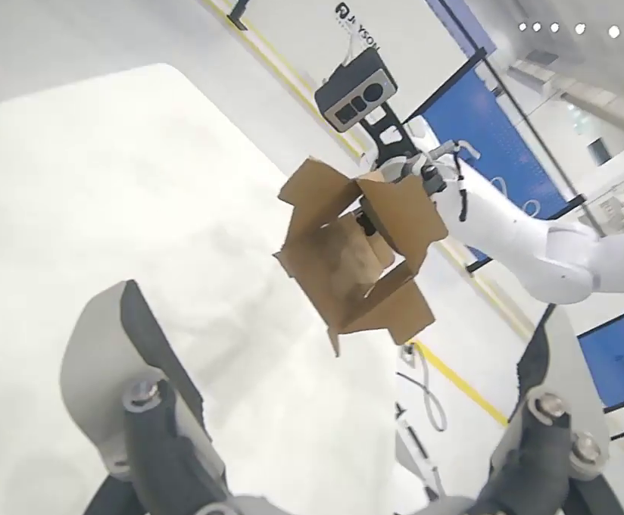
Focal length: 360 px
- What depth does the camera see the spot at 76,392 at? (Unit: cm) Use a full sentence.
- The distance from the camera to the spot at 76,392 is 8.0 cm.
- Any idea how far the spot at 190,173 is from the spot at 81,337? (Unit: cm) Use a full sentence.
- In the real scene, the spot at 190,173 and the spot at 81,337 are separated by 46.0 cm, point to point.
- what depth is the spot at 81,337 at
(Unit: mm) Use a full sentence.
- The estimated depth of the spot at 81,337 from the camera is 87 mm.
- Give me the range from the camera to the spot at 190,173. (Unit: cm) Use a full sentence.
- The estimated depth of the spot at 190,173 from the camera is 51.5 cm.
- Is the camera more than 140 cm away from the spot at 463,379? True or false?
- True
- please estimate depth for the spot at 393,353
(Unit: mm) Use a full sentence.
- Looking through the camera, the spot at 393,353 is about 628 mm away.
